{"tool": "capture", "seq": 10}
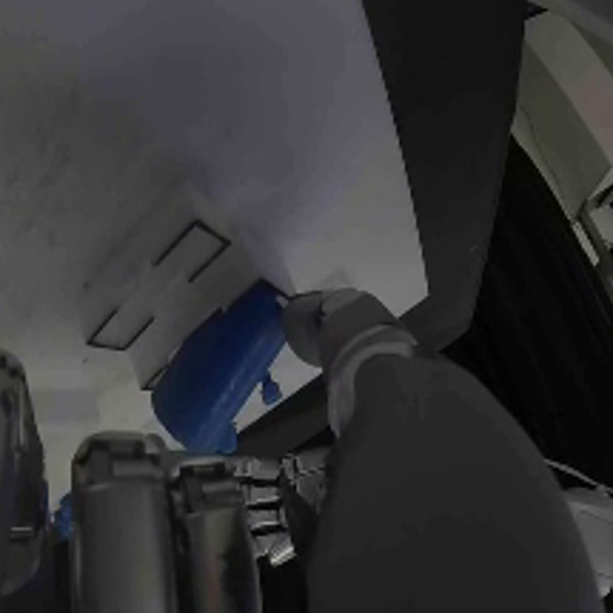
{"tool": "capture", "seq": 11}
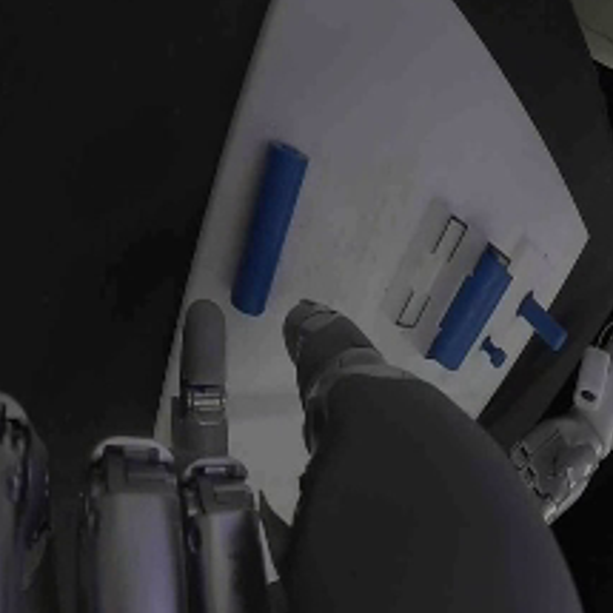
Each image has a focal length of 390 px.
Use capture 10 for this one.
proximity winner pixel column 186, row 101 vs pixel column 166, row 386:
pixel column 186, row 101
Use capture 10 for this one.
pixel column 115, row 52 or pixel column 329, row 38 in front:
pixel column 115, row 52
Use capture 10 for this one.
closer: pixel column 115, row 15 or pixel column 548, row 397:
pixel column 115, row 15
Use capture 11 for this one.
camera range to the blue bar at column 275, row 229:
13.3 cm
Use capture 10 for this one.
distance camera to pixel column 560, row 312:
114.6 cm
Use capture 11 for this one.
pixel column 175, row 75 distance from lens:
10.9 cm
